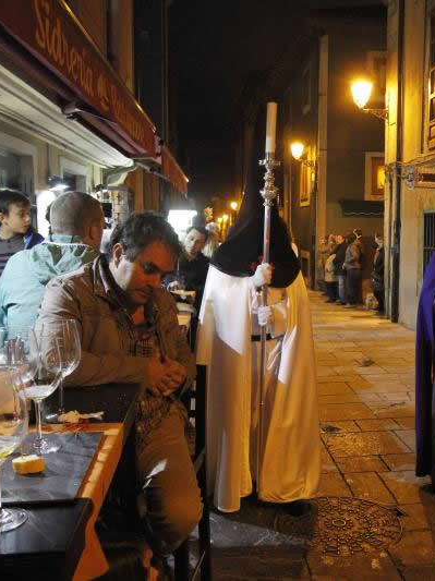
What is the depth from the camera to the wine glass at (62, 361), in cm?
200.4
